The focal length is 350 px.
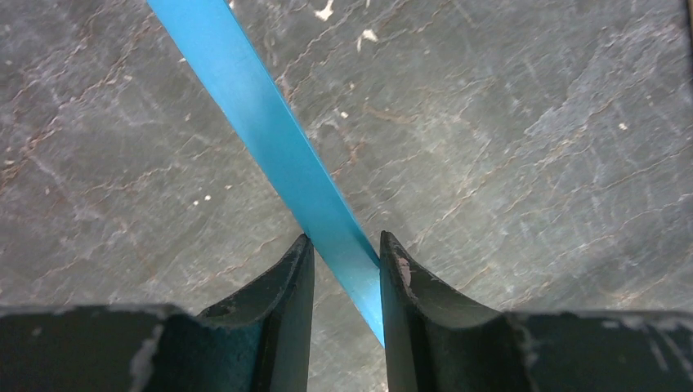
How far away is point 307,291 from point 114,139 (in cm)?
15.5

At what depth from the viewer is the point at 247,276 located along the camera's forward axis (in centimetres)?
21.6

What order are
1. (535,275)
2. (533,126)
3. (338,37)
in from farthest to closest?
(535,275) > (533,126) > (338,37)

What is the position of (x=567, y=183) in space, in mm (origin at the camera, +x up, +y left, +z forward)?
(8, -132, 215)

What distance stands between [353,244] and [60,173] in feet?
0.56

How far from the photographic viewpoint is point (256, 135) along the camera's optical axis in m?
0.12

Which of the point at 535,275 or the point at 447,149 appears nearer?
the point at 447,149

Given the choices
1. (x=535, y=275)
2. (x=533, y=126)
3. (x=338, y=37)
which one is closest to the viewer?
(x=338, y=37)

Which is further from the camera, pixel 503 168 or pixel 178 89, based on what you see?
pixel 503 168

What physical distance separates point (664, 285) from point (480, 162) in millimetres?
168

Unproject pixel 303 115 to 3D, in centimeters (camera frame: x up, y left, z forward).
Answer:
(4.4, 2.6, 19.0)

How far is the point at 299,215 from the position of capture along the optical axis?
129mm

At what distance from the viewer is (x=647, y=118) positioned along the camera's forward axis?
20.6 centimetres

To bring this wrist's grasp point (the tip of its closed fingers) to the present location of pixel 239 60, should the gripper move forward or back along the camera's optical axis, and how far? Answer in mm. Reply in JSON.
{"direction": "back", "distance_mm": 44}

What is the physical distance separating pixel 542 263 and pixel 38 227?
0.30 m

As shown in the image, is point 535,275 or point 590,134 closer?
point 590,134

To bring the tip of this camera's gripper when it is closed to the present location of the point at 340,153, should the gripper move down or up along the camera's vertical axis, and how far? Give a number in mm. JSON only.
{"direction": "up", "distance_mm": 43}

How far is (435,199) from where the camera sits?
0.21m

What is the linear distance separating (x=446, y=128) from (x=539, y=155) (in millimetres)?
60

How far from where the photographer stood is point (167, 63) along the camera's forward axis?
0.18m

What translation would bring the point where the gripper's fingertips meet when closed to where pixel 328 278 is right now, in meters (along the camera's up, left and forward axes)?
(-0.033, 0.013, 0.072)

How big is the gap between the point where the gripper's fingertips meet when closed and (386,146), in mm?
72

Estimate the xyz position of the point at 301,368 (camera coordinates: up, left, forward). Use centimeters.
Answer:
(-4.6, 1.3, 9.5)

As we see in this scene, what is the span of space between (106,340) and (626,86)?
0.26 m

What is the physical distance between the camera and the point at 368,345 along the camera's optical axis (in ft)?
0.78

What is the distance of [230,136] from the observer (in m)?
0.19

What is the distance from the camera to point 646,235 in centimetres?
23.0
